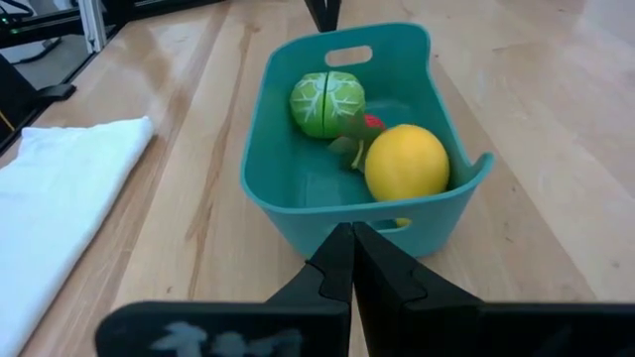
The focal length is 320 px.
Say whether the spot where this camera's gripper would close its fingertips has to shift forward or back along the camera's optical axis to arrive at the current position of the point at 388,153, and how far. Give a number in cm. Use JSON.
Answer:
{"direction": "forward", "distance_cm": 5.3}

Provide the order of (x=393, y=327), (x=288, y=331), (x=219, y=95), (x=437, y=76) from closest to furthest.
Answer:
(x=288, y=331)
(x=393, y=327)
(x=437, y=76)
(x=219, y=95)

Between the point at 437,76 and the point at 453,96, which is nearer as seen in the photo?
the point at 453,96

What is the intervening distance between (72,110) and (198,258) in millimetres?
280

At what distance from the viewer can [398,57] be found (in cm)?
22.9

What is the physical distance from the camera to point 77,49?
1.643 ft

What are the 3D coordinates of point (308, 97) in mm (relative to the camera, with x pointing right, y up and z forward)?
(-7, 54, 212)

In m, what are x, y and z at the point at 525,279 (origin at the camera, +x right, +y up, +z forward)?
(0.095, -0.046, 0.148)

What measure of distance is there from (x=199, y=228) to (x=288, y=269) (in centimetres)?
6.8

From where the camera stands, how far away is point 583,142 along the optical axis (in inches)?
7.72

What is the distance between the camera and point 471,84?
25.4 cm

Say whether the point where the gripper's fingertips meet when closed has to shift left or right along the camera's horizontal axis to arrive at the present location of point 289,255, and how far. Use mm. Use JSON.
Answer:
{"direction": "left", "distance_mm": 27}

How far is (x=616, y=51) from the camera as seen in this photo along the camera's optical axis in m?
0.252

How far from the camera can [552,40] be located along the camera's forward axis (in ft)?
0.913

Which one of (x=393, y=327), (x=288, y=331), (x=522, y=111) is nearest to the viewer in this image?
(x=288, y=331)

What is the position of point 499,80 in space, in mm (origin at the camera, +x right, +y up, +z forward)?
(143, 78, 252)

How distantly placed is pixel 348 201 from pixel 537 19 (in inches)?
10.95

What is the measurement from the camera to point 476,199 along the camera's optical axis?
0.182 metres

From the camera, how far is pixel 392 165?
6.28 inches

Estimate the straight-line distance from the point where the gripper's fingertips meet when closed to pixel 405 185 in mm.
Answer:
59

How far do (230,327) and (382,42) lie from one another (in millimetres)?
228

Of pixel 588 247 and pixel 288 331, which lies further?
pixel 588 247

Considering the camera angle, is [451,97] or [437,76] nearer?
[451,97]

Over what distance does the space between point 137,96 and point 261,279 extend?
27.6 centimetres

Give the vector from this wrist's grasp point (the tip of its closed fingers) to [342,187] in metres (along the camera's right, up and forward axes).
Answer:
(0.005, 0.013, 0.092)

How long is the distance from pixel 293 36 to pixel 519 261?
1.084 feet

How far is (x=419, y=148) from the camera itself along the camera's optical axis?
15.7 centimetres
